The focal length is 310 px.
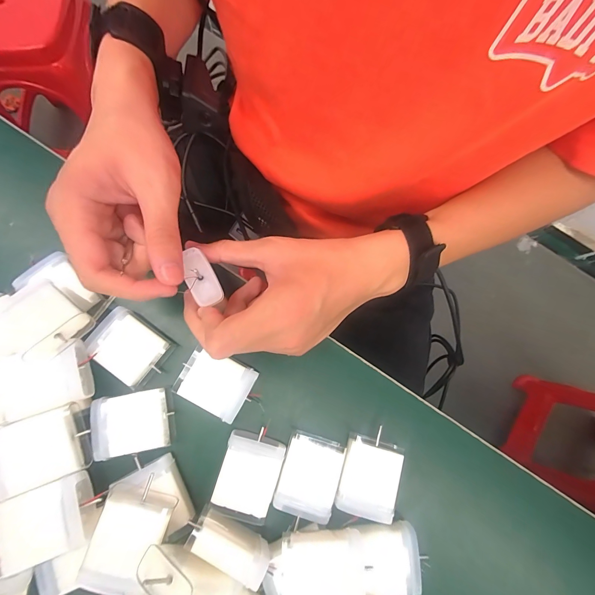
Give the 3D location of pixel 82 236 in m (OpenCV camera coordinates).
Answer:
(-0.123, -0.035, 0.176)

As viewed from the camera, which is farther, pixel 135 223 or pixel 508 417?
pixel 508 417

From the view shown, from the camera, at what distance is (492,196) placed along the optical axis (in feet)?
0.86

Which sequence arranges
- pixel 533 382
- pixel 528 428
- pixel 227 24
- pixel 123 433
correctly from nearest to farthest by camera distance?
pixel 123 433 < pixel 227 24 < pixel 528 428 < pixel 533 382

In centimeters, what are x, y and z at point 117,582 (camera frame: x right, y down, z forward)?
(-10.6, 16.8, 18.0)

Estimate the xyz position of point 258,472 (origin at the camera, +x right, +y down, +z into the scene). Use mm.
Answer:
(-27, 124, 218)

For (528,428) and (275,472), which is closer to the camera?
(275,472)

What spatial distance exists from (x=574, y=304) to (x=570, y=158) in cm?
109.0

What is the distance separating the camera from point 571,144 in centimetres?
24.4

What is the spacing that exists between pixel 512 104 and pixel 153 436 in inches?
12.24

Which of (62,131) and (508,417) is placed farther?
(62,131)

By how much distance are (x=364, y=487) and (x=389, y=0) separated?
0.31m

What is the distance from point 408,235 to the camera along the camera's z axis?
237 millimetres

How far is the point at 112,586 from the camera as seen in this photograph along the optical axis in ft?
0.59

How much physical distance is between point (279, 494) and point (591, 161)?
0.34m

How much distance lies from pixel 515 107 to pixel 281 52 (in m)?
0.17

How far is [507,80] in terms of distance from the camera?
173 millimetres

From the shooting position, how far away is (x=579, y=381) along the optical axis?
0.99 metres

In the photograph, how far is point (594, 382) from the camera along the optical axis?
0.98m

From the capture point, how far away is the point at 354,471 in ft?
0.73

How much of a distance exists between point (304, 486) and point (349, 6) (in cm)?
31.1

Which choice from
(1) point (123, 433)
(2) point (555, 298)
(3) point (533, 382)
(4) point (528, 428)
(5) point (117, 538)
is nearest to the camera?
(5) point (117, 538)

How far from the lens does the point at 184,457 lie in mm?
229
